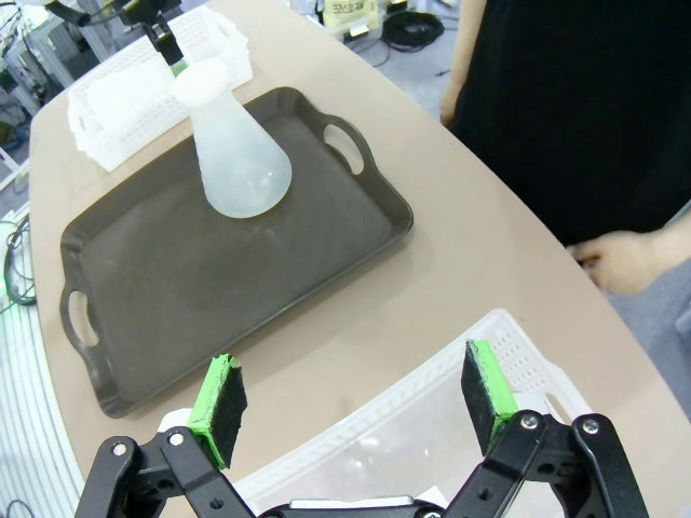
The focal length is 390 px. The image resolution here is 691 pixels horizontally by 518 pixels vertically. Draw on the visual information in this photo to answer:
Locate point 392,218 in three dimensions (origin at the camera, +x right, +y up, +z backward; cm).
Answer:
(4.8, 5.0, -41.0)

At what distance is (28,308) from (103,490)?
0.788 meters

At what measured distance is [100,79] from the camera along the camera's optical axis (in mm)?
541

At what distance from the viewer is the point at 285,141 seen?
0.478 m

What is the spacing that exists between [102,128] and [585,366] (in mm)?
779

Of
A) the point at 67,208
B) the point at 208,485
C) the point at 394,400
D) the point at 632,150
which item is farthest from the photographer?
the point at 67,208

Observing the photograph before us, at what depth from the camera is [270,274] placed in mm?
403

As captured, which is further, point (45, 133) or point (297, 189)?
point (45, 133)

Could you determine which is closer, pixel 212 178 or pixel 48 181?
pixel 212 178

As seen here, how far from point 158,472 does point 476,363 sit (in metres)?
0.099

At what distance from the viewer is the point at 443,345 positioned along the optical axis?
358 millimetres

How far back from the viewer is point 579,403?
0.253 metres

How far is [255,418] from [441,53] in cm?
194.6

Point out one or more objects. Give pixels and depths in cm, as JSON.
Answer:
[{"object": "flask", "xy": [231, 146], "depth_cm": 35.0}, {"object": "tray", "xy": [173, 281], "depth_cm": 41.4}]

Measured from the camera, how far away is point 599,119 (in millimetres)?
322

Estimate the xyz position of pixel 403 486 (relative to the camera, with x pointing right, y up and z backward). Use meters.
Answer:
(0.050, -0.195, -0.306)

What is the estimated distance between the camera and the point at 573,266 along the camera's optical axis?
0.371 metres

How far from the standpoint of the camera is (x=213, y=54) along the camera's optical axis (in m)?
0.607
